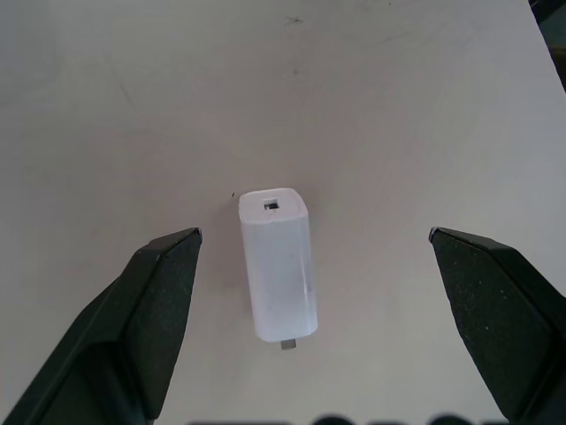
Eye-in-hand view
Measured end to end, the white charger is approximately 5cm.
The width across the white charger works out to 2cm.
